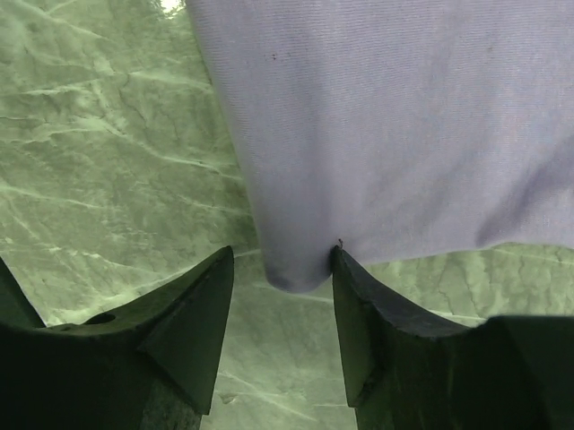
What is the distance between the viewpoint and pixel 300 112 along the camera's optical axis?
125 mm

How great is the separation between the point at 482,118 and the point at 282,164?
77 mm

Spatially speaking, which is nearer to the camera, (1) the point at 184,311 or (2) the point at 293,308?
(1) the point at 184,311

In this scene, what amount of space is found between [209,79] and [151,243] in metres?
0.07

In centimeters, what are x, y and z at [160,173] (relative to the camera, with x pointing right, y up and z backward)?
(-5.2, 1.5, -13.6)

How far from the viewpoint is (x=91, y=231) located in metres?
0.15

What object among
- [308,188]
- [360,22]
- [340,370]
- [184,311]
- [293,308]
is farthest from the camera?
[340,370]

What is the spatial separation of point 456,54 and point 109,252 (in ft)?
0.51

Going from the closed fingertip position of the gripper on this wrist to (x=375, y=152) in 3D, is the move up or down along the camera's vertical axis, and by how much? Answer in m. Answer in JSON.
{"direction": "up", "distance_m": 0.041}

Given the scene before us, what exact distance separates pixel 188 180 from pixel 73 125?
0.04m

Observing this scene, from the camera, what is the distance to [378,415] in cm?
7.6

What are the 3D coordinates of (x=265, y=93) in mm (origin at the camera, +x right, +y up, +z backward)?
(-10, 41, -121)

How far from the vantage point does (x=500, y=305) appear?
0.574ft

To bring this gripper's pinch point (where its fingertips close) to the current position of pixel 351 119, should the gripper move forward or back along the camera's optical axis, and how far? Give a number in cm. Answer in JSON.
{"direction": "back", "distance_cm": 2.2}

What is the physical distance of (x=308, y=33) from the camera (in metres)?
0.11

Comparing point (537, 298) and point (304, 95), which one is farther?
point (537, 298)

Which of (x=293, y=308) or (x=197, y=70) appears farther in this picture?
(x=293, y=308)

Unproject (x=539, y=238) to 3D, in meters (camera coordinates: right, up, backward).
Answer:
(0.110, -0.011, -0.156)

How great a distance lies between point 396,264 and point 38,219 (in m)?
0.15

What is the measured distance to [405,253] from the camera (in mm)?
156

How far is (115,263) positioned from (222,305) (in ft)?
0.20

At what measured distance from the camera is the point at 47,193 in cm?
13.8

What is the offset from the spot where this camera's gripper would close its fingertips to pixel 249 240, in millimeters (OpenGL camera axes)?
(-14, 7, -2)

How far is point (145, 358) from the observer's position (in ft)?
0.21

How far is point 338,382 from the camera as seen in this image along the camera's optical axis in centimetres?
19.5

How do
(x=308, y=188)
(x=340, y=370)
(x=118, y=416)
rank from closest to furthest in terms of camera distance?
(x=118, y=416), (x=308, y=188), (x=340, y=370)

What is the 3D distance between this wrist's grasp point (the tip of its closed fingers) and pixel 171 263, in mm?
49
